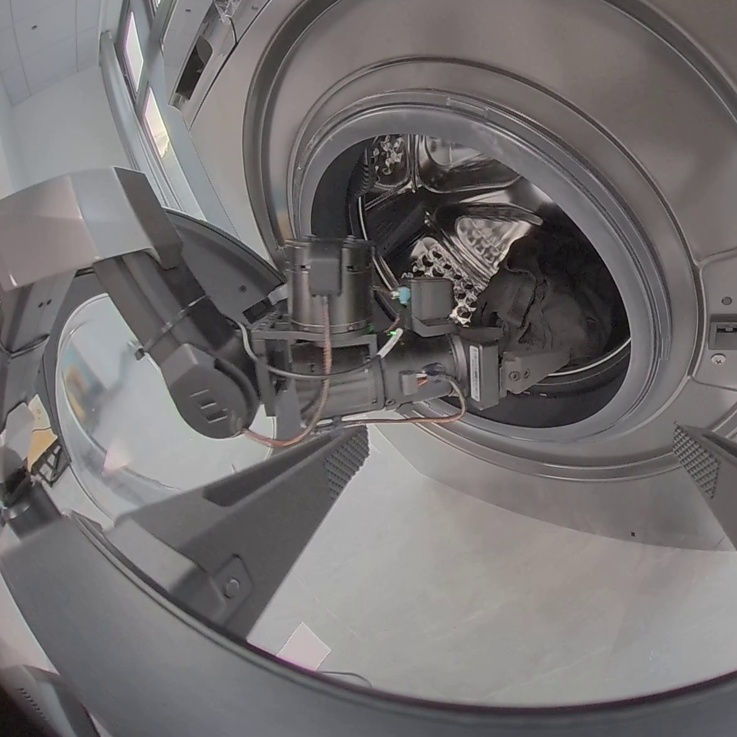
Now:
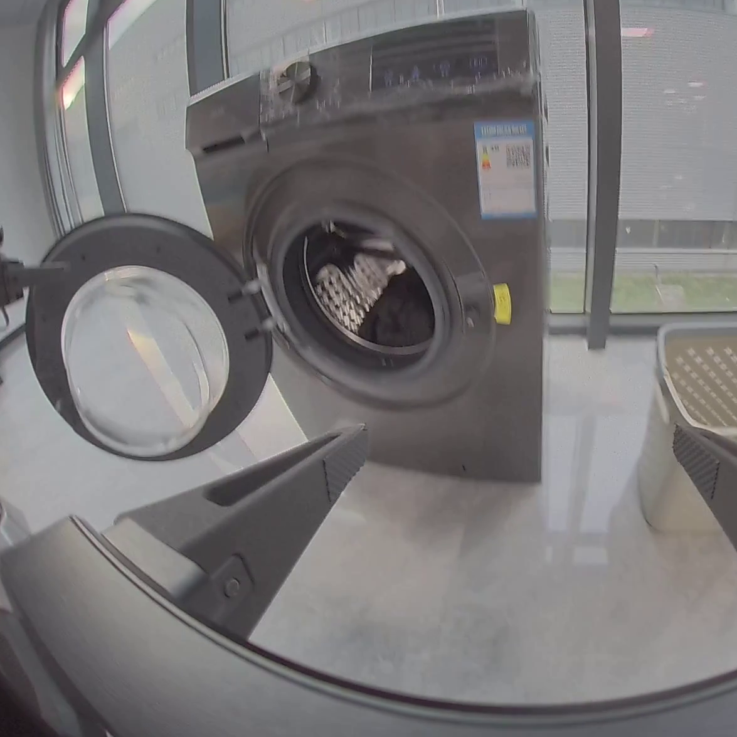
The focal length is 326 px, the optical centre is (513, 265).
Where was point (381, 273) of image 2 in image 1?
[497, 241]
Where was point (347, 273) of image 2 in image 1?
[449, 247]
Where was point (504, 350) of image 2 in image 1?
out of view
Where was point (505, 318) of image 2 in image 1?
out of view
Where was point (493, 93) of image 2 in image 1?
out of view
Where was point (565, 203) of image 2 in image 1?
out of view
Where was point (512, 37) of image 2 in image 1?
out of view
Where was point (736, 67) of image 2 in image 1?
out of view
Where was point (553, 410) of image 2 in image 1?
out of view
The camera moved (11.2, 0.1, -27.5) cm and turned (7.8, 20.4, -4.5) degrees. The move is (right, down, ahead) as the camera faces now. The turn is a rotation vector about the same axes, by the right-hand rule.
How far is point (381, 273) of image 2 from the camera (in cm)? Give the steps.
Match in image 1: (497, 241)
Lens distortion: small
Corrected for the turn = (497, 241) rotated by (-7.8, -20.4, 4.5) degrees = (374, 280)
Shift in x = 374 - 381 = -7 px, too small to triangulate
Depth by eye ~ 76.8 cm
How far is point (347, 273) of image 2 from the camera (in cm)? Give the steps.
Match in image 1: (449, 247)
Lens distortion: too large to triangulate
Depth by eye ~ 78.7 cm
